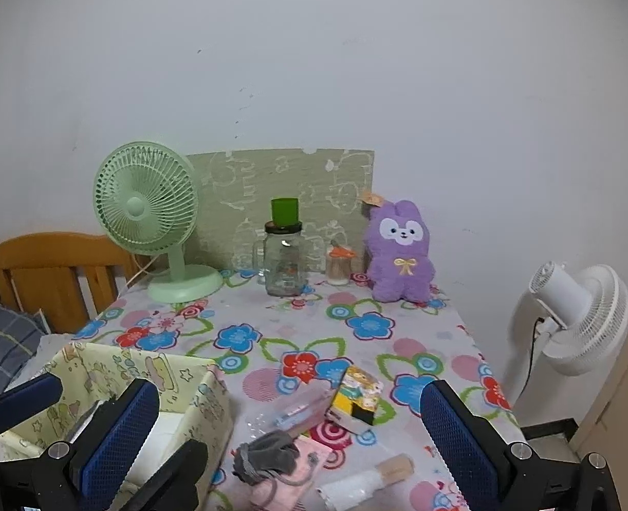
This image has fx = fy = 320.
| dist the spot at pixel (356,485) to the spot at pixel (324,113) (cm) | 65.4 |
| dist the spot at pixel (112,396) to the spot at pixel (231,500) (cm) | 19.0 |
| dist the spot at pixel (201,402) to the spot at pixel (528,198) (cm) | 81.3 |
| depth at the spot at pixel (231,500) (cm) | 21.6 |
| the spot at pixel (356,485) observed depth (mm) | 222 |
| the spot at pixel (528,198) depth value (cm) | 65.8 |
